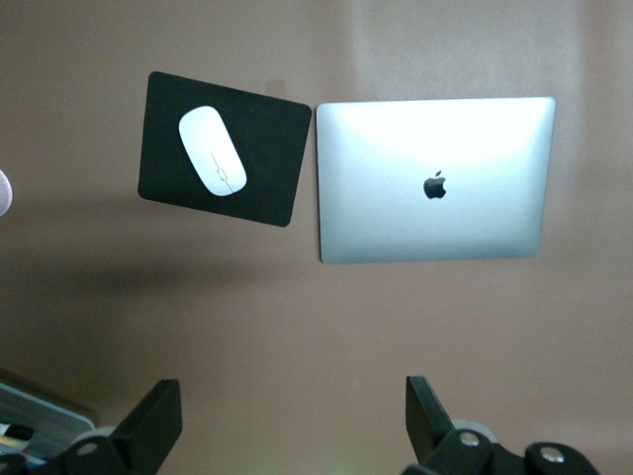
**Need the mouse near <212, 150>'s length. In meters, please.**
0.111 m

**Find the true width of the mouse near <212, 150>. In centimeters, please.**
5.7 cm

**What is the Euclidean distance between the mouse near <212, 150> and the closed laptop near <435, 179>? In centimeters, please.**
28.9 cm

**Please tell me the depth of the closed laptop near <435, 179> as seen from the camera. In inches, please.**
19.8 in

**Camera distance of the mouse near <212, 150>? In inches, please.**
18.6 in

